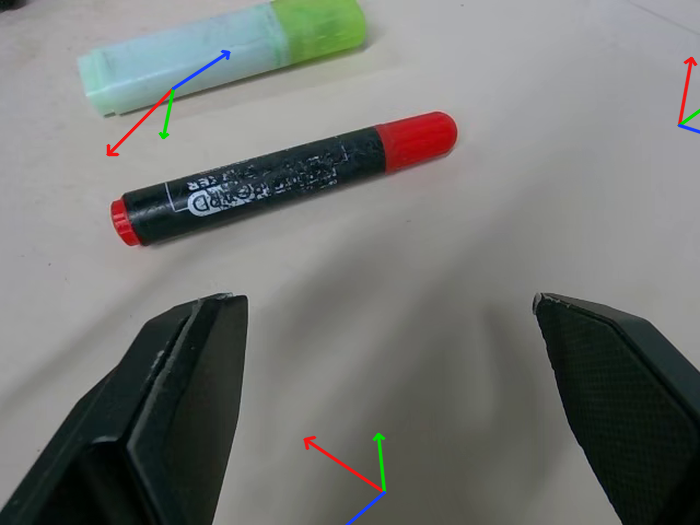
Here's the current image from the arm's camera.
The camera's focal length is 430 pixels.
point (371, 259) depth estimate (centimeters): 15
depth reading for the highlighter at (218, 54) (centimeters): 16
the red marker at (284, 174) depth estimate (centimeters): 14
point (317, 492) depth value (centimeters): 11
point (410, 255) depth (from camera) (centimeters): 15
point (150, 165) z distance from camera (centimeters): 16
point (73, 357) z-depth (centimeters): 13
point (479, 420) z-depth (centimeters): 12
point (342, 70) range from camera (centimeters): 18
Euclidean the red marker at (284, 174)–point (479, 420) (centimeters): 9
